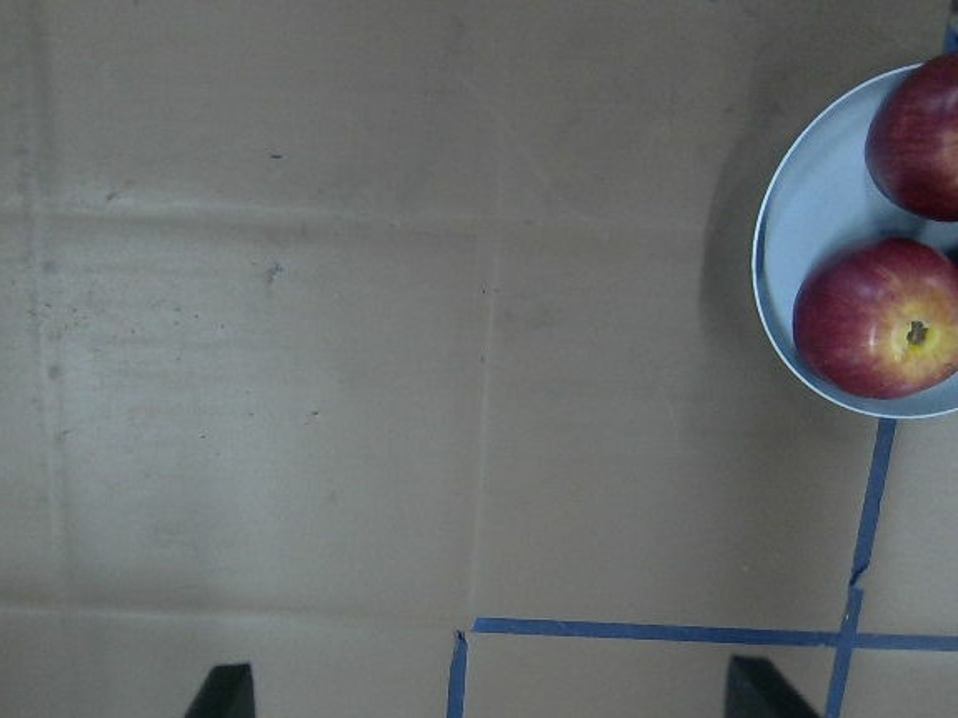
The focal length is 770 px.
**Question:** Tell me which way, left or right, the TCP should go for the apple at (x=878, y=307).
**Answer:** Right

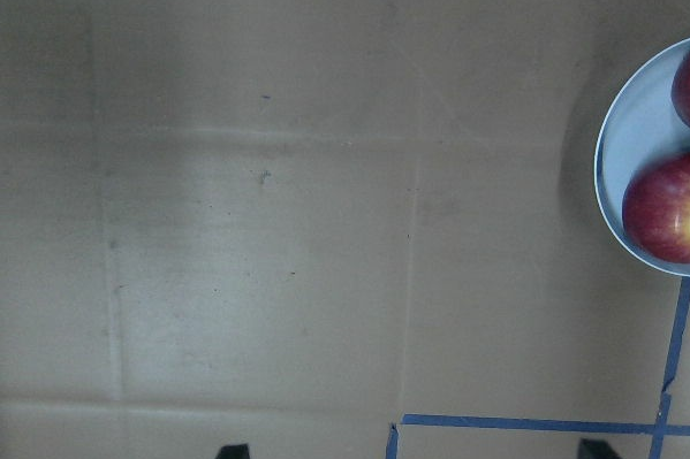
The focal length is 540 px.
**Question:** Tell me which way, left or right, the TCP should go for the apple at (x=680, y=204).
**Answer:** Right

